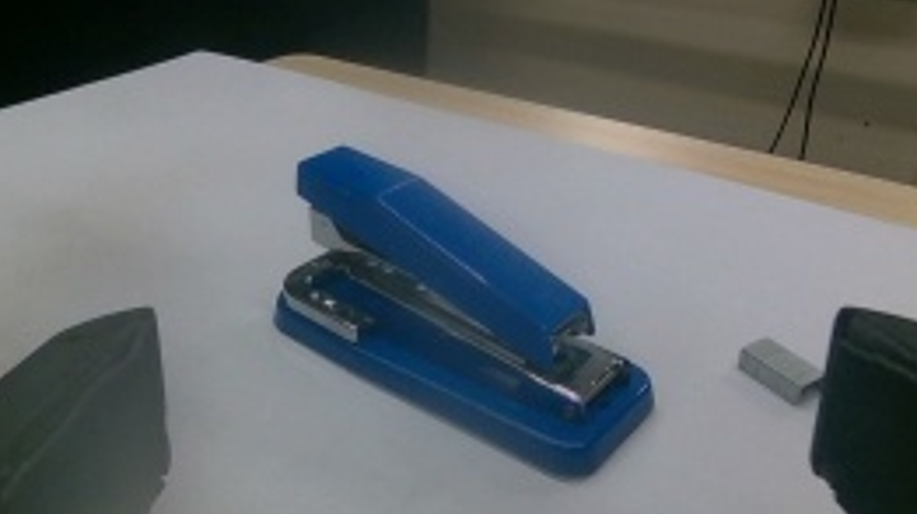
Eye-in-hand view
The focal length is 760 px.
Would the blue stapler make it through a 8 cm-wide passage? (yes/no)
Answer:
yes
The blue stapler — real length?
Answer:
~12.9 cm
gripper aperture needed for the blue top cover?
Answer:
~2.6 cm
